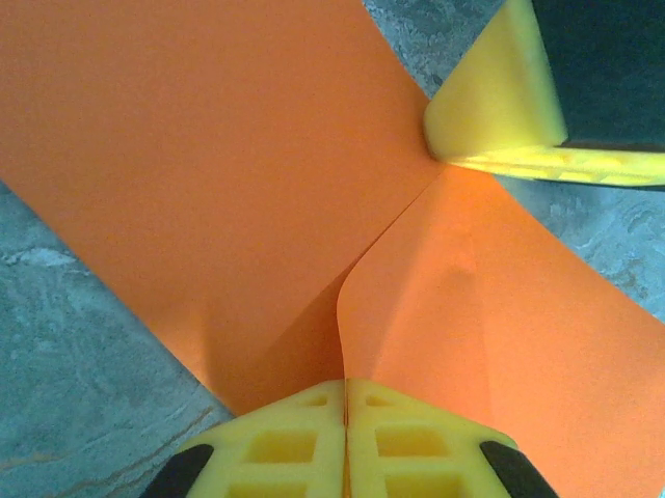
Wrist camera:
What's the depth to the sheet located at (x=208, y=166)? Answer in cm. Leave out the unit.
9.4
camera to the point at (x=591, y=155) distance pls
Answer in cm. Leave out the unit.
8.7
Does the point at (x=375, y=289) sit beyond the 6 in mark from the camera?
nope
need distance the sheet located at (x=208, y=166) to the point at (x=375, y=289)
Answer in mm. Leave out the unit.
50
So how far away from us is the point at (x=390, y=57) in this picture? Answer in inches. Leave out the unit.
4.7
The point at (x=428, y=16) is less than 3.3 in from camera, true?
nope
